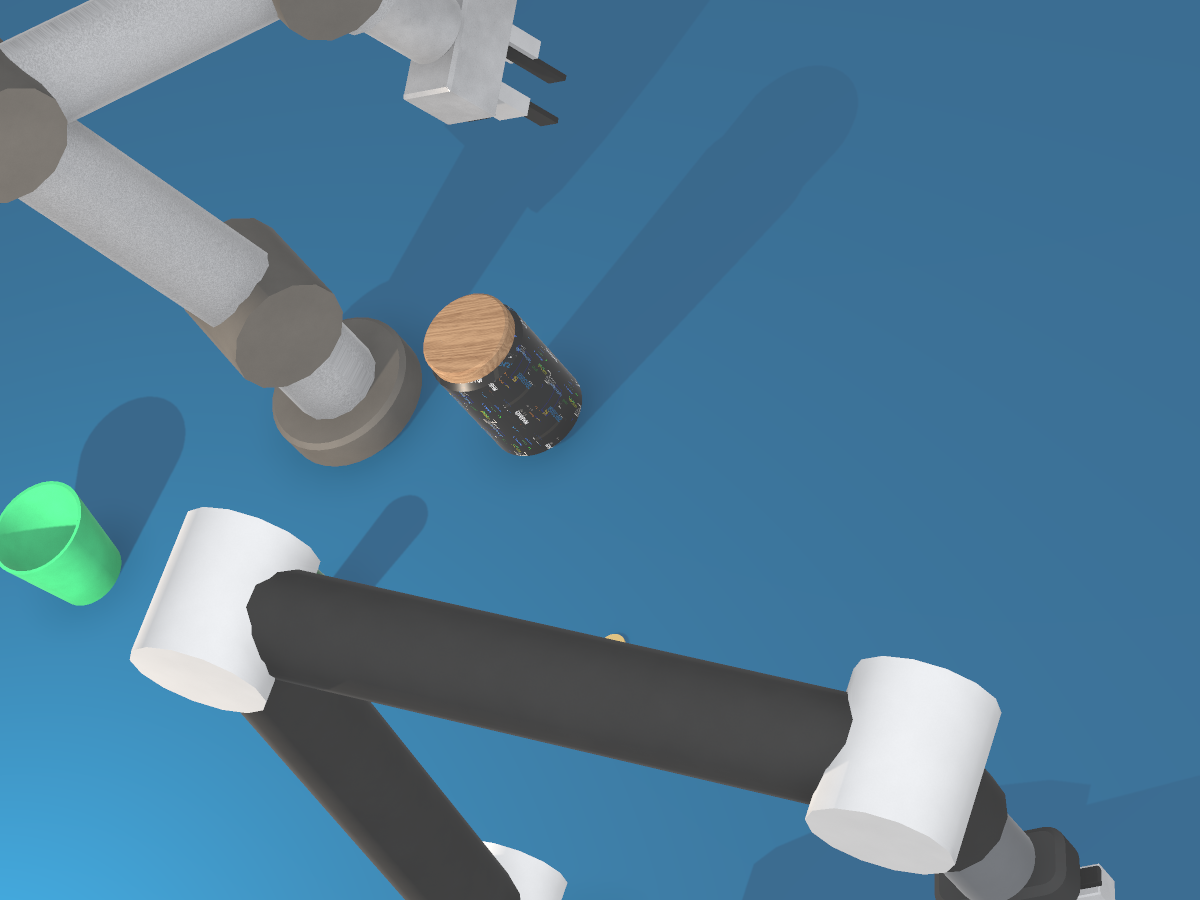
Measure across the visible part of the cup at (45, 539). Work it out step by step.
Real size ≈ 10.6 cm
Edges: (15, 498), (91, 602)
Size in pixels = √((91 - 15)² + (602 - 498)²) = 129 px
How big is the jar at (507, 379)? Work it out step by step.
Real size ≈ 14.2 cm
Edges: (442, 309), (562, 439)
Size in pixels = √((562 - 442)² + (439 - 309)²) = 177 px
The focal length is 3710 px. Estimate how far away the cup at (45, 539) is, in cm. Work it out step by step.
Depth = focal length · real size / size in pixels = 3710 · 10.6 / 129 = 304.9 cm
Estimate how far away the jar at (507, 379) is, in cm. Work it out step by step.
Depth = focal length · real size / size in pixels = 3710 · 14.2 / 177 = 297.6 cm
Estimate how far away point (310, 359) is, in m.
2.906
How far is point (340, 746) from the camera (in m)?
2.238
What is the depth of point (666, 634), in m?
2.774
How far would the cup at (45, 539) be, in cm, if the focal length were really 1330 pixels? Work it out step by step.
Depth = focal length · real size / size in pixels = 1330 · 10.6 / 129 = 109.3 cm
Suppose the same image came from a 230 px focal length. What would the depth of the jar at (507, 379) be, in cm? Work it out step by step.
Depth = focal length · real size / size in pixels = 230 · 14.2 / 177 = 18.5 cm
